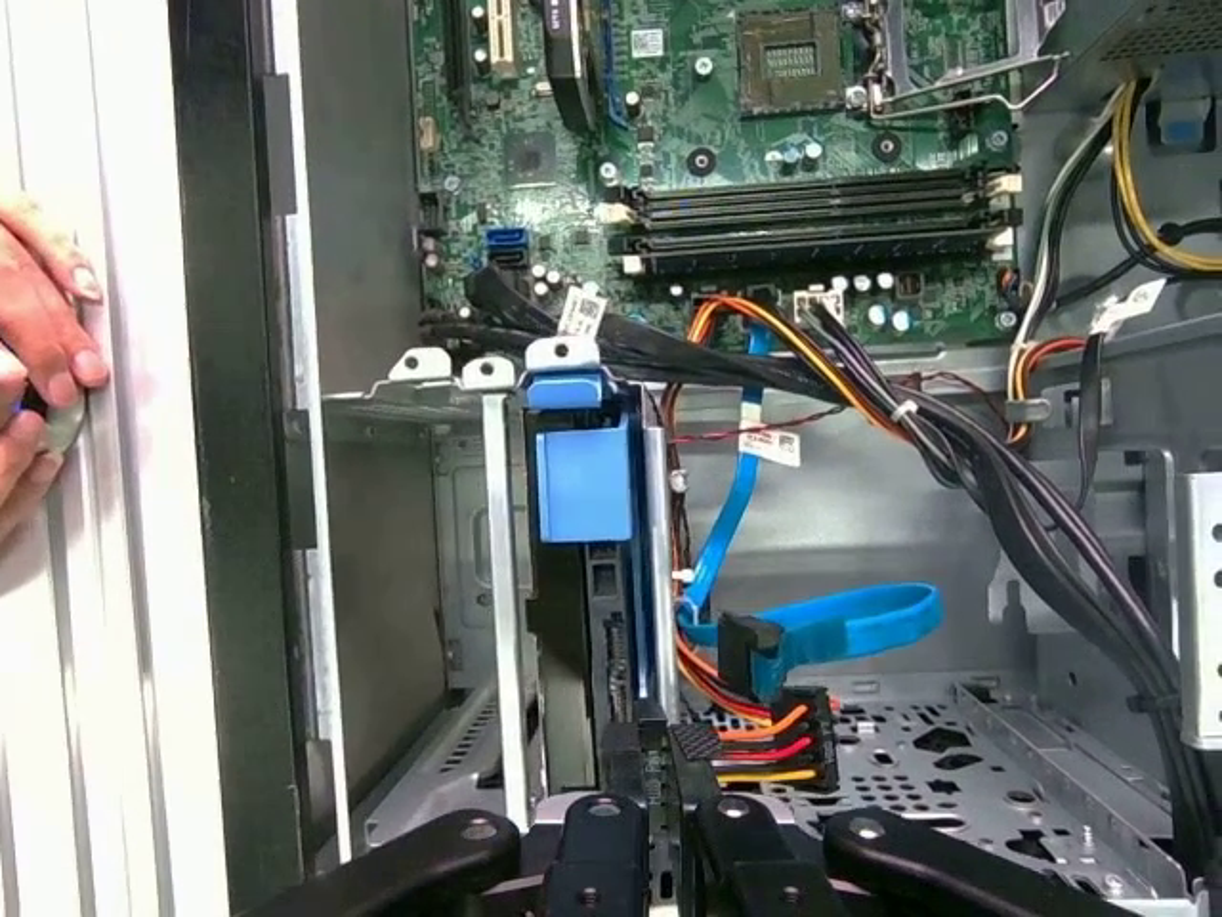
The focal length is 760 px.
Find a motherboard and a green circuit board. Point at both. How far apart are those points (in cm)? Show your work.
Motherboard: at (655, 153), depth ~ 31.5 cm
Green circuit board: at (503, 163), depth ~ 32.0 cm
Gap in the image plane ~ 6.4 cm
Depth gap = 32.0 - 31.5 = 0.5 cm
Total distance = sqrt(gap in the image plane**2 + depth gap**2) = sqrt(6.4**2 + 0.5**2) = 6.4 cm
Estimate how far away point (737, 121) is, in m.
0.31
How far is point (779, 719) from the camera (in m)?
0.18
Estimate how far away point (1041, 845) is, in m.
0.21
